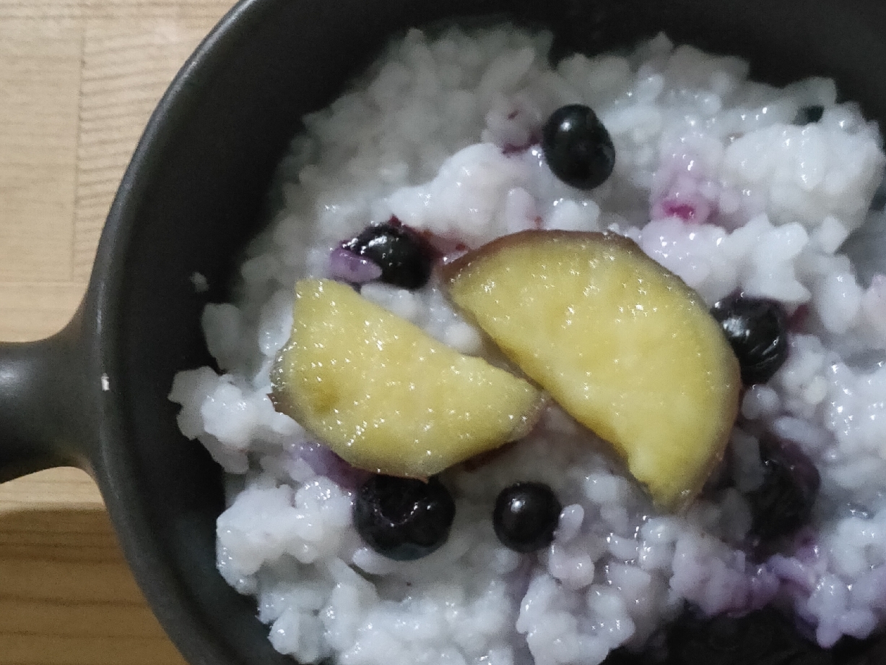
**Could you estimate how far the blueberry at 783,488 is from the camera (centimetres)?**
24.3 cm.

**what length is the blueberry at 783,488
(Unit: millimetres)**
14 mm.

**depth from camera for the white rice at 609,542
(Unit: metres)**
0.247 m.

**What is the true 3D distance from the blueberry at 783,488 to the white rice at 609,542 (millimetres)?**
25 mm.

